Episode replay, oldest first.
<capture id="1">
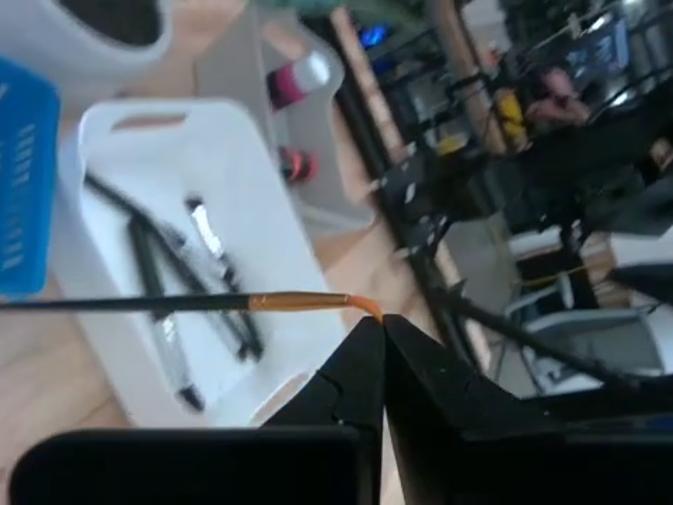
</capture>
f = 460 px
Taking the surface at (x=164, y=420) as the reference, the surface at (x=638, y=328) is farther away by 211 cm.
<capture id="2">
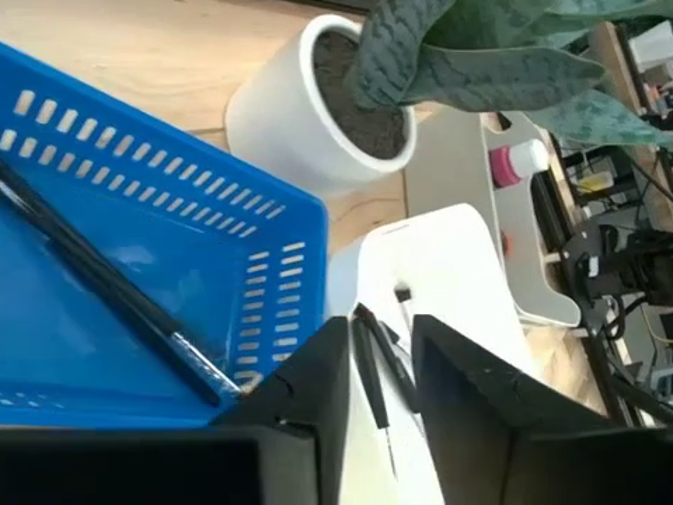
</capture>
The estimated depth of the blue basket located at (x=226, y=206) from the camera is 23 cm.
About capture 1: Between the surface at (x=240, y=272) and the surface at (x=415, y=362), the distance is 30 cm.
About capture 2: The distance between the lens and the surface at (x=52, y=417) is 13 cm.
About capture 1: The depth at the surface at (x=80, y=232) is 23 cm.
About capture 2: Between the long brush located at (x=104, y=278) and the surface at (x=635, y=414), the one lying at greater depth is the surface at (x=635, y=414).
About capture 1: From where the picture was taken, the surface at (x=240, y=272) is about 36 cm away.
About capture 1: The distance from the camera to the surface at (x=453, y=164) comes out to 63 cm.
